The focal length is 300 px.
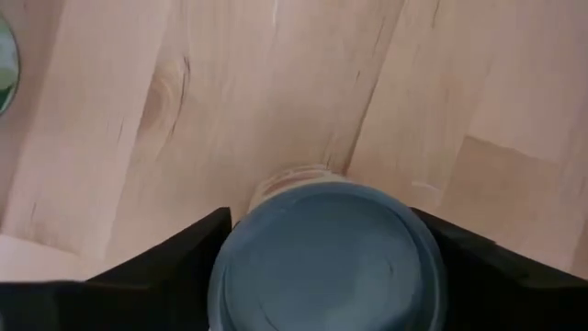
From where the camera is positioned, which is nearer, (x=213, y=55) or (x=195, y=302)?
(x=195, y=302)

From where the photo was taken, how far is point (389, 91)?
129 mm

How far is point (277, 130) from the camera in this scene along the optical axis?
0.129 m

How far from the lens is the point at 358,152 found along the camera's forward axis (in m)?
0.131

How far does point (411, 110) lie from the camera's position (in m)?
0.130

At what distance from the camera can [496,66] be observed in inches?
5.09

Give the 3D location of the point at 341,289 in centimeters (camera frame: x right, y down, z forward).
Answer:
(1.4, 3.4, 8.3)

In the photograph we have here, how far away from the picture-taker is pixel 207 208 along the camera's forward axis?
0.131m

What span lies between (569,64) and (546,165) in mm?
45

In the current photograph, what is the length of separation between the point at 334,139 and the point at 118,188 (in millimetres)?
97

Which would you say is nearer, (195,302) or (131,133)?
(195,302)

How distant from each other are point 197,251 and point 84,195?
0.285ft

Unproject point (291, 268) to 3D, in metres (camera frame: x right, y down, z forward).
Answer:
(0.000, 0.028, 0.081)

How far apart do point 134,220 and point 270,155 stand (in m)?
0.067

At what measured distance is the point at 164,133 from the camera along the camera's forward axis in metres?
0.127

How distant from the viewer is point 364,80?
0.419ft

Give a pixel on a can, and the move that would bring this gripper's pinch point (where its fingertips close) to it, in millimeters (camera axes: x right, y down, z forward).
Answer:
[327,248], offset (-1, 4, -28)

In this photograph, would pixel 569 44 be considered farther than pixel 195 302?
Yes
